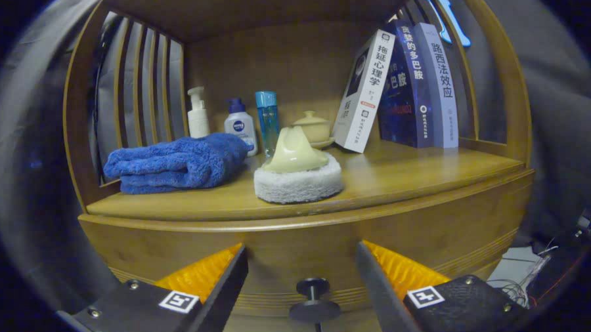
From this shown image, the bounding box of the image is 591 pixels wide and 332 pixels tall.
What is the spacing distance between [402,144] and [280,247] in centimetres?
33.2

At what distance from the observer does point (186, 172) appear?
217mm

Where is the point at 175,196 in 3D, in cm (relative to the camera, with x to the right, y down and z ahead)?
(-13.1, 3.8, 20.7)

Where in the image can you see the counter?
[422, 174]

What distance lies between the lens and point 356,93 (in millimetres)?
341

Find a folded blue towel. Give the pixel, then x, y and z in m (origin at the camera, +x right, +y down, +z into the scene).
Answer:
(176,162), at (-0.129, -0.005, 0.208)

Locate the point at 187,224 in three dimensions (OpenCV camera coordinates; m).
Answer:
(-0.088, 0.055, 0.153)

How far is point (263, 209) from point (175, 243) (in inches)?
3.36

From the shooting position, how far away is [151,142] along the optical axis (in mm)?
335

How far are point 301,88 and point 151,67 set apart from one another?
348 millimetres

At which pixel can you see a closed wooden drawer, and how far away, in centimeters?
(415,236), 14.4 centimeters

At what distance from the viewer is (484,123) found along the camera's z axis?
215mm

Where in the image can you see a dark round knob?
[314, 298]

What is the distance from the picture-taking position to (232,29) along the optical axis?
16.85 inches

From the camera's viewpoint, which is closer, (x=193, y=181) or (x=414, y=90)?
(x=193, y=181)

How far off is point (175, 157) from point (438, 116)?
37.5 cm

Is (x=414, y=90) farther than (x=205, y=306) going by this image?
Yes

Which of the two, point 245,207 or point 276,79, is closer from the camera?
point 245,207

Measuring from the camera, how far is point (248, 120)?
0.435 metres

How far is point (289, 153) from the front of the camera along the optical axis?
17.0 centimetres

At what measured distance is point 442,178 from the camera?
16.4cm
